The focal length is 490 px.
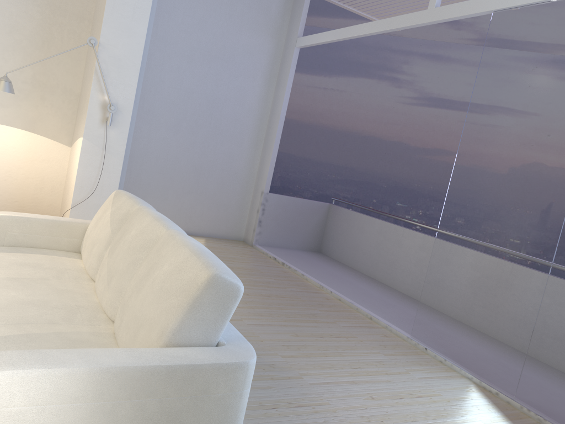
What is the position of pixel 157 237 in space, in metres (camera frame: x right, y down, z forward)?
(-0.58, 0.12, 2.25)

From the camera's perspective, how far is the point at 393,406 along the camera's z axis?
285cm

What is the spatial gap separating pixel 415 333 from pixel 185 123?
12.8ft

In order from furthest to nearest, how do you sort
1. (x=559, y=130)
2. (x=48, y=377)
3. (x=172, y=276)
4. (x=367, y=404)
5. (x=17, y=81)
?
(x=17, y=81) > (x=559, y=130) > (x=367, y=404) > (x=172, y=276) > (x=48, y=377)

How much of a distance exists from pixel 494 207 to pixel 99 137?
10.4 feet

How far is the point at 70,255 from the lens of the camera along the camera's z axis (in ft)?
10.2

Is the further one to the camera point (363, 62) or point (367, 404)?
point (363, 62)

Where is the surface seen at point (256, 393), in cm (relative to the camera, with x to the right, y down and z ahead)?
(-14, 98, 265)

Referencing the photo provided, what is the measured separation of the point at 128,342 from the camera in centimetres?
188

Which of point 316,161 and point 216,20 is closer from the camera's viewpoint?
point 216,20

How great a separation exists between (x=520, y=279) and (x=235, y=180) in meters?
4.24

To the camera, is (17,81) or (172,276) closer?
(172,276)

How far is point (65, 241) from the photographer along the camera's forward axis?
10.5ft

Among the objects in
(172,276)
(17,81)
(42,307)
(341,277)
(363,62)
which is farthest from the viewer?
(363,62)

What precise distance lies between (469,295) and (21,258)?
3057 millimetres

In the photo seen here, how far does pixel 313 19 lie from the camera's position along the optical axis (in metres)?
10.3

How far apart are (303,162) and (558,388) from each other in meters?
7.42

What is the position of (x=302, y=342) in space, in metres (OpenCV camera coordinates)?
(0.14, 0.95, 3.57)

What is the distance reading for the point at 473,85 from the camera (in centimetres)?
887

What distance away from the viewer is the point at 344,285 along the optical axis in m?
5.48

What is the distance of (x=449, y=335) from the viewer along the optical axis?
379 centimetres

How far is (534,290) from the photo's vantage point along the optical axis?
3.25 meters

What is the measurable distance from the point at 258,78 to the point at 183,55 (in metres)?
1.07
